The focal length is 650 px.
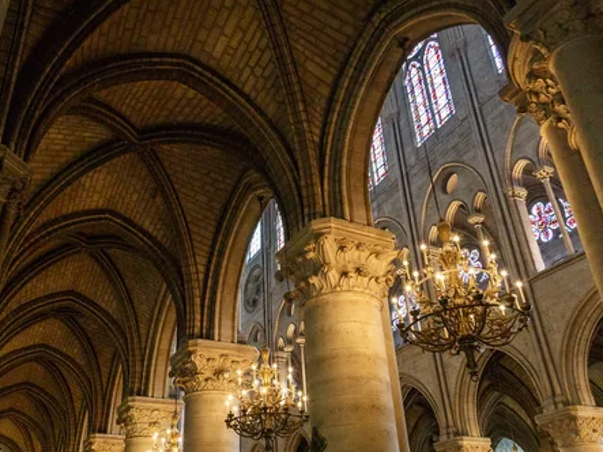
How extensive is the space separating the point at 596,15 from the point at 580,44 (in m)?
0.35

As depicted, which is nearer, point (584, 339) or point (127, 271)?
point (584, 339)

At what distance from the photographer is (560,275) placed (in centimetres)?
1448

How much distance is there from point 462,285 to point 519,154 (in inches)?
355

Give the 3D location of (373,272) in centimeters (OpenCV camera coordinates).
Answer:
(111, 72, 1014)

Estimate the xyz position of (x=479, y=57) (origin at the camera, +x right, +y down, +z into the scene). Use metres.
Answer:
(4.93, -4.65, 18.04)

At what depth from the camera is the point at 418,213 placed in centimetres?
1879

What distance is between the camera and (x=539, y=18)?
6.13m

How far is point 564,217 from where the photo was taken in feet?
57.4

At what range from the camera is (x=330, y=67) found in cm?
1135

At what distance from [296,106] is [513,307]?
534 centimetres

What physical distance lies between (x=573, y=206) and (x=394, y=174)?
538 inches

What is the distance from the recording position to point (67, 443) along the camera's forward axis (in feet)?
87.9

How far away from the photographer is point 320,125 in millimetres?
11451

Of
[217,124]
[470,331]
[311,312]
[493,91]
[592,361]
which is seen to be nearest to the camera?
[470,331]

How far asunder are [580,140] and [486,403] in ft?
61.7

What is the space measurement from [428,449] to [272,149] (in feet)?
56.7

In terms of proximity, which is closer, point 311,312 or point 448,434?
point 311,312

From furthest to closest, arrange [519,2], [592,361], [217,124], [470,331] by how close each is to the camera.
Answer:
[592,361], [217,124], [470,331], [519,2]

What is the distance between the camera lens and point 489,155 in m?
16.7

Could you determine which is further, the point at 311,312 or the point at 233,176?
the point at 233,176

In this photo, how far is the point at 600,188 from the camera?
5.27 metres

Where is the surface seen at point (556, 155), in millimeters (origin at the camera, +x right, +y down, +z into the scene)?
(2668, -736, 6876)
